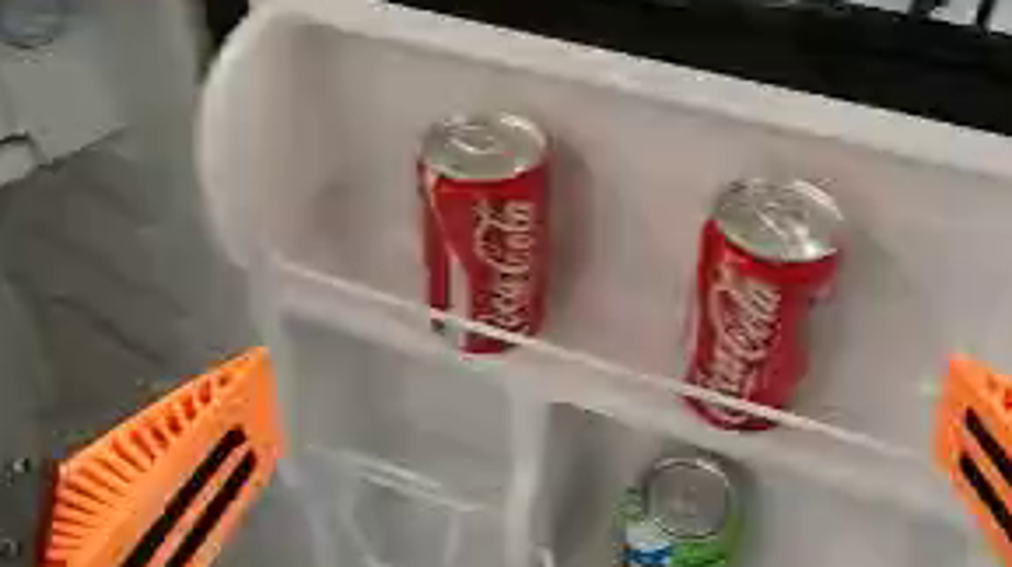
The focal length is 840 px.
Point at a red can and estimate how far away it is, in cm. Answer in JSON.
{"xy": [488, 176], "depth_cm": 33.9}
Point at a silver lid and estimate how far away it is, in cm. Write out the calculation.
Pixel: (775, 218)
Opposite edges: (716, 220), (842, 220)
Size in pixels = 842 - 716 = 126 px
True size ~ 4.9 cm
Distance from the camera = focal length * true size / size in pixels = 840 * 4.9 / 126 = 32.7 cm
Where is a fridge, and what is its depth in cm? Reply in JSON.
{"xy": [50, 141], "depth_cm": 47.6}
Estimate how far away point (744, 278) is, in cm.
31.4
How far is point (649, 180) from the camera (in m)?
0.361
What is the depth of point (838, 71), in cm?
30.9
